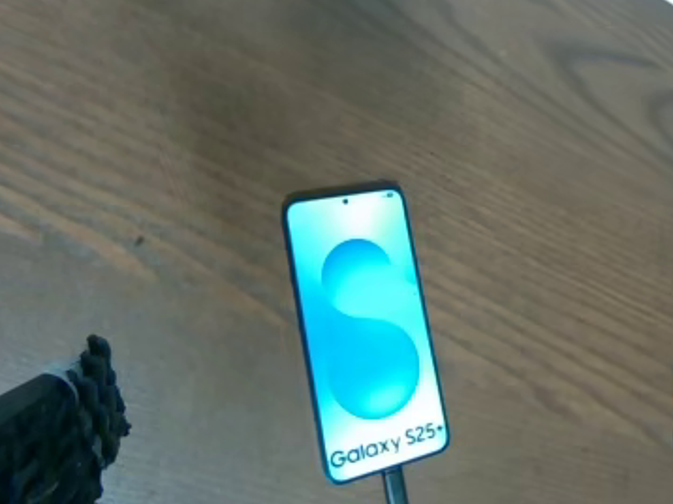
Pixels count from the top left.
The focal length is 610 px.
Sanity check: how long is the phone really (centimetres)? 15.8 centimetres.
Find the true width of the phone. In centimetres, please. 7.4 centimetres.
